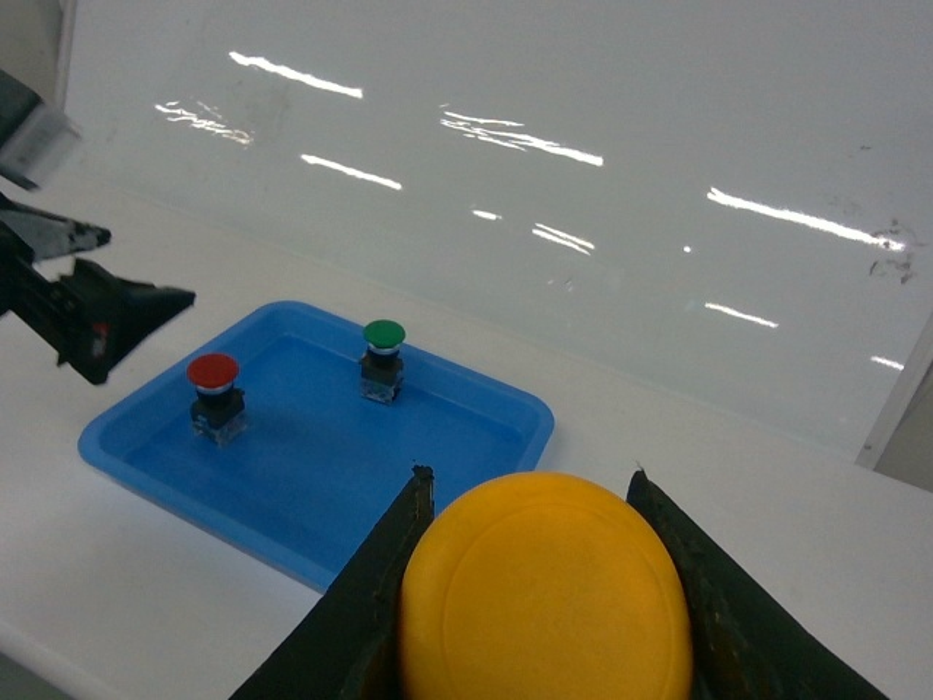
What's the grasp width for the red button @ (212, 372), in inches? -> 1.5 inches
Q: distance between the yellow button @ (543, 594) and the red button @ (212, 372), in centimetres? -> 44.2 centimetres
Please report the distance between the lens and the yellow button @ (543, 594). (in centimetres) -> 7.0 centimetres
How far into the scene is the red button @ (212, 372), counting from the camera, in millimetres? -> 456 millimetres
